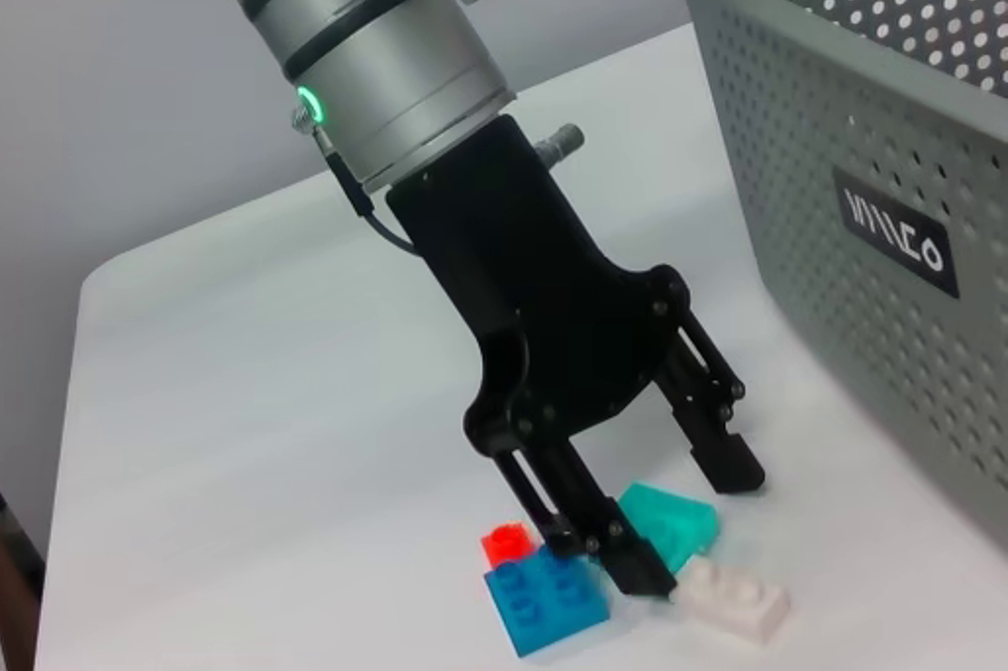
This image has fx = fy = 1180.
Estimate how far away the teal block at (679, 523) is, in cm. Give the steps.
Real span ≈ 3.3 cm
Edge pixels: (644, 483), (706, 554)
Span in the image = sqrt((706 - 644)^2 + (554 - 483)^2) = 94 px
Depth = focal length * real span / span in the image = 1180 * 3.3 / 94 = 41.4 cm
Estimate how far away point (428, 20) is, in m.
0.340
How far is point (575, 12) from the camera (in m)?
0.839
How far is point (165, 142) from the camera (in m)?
0.791
